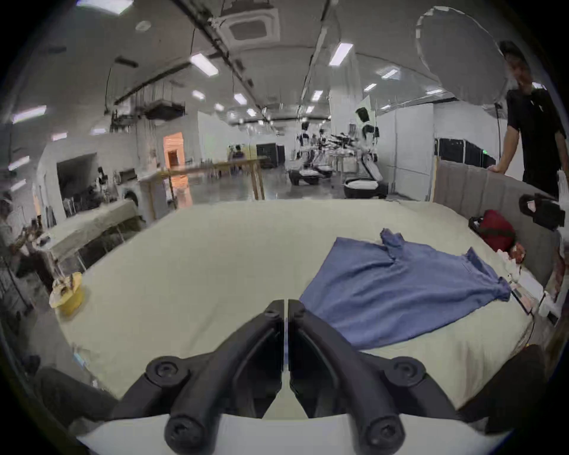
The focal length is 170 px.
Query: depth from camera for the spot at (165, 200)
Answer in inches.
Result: approximately 93 in
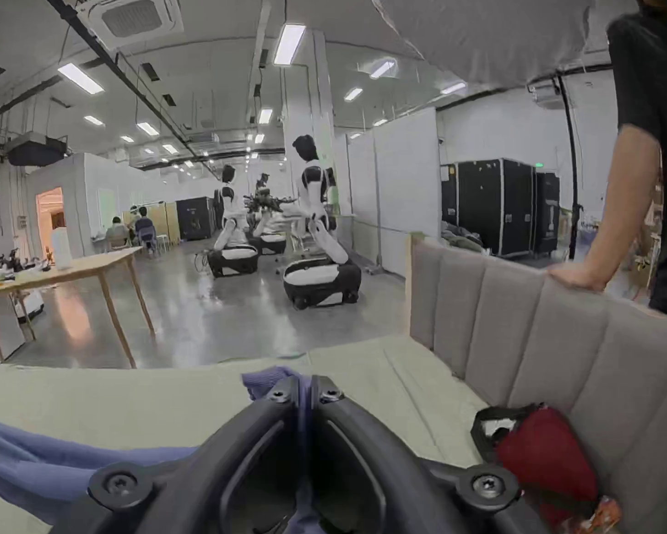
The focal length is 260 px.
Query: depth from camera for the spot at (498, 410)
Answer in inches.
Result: approximately 17 in
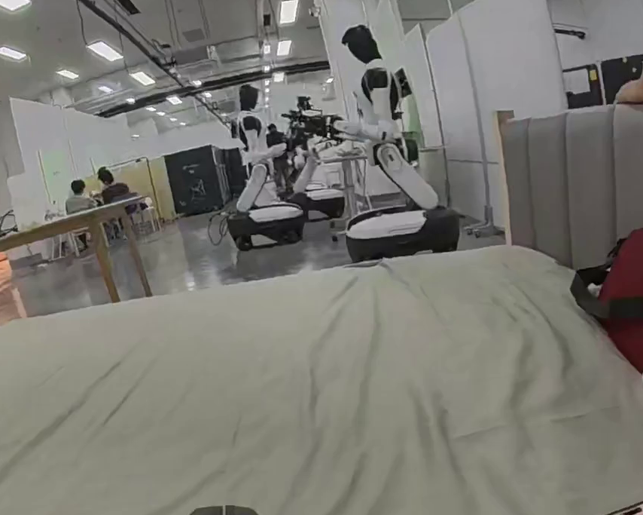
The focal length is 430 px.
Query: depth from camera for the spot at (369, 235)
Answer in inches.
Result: approximately 102 in
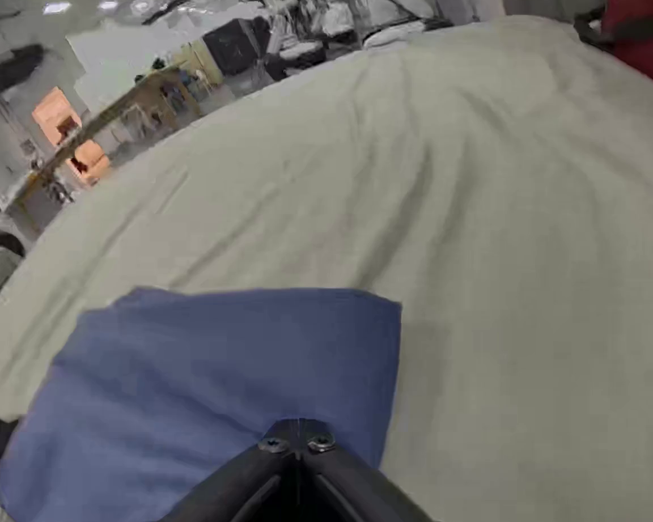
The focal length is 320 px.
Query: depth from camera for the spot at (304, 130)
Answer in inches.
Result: approximately 16 in
